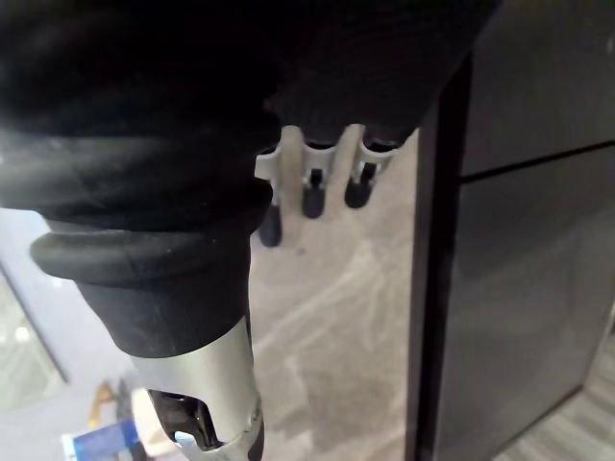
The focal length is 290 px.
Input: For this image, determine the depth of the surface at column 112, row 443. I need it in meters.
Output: 0.412 meters
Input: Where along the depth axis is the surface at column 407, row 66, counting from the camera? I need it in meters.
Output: 0.062 meters
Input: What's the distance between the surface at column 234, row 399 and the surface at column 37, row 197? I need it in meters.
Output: 0.065 meters
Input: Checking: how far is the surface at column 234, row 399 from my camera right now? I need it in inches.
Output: 3.1 inches
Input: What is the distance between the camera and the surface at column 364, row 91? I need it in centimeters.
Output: 6.9 centimeters
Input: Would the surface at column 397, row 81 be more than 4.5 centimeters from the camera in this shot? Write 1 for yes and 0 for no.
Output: 1
